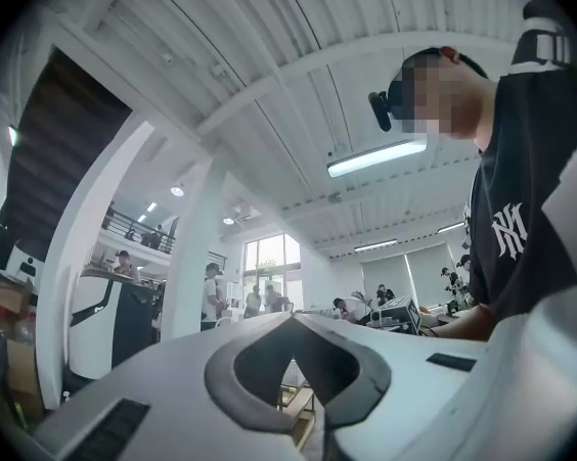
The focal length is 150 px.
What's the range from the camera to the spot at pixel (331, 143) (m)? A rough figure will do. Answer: 1.7
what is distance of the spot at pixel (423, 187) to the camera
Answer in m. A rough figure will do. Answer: 2.4
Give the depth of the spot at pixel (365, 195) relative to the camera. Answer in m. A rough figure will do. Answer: 2.3
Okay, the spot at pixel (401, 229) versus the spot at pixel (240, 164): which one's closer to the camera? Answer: spot at pixel (240, 164)
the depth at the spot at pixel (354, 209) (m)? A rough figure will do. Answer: 3.0
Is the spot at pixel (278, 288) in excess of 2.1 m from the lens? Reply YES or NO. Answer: YES
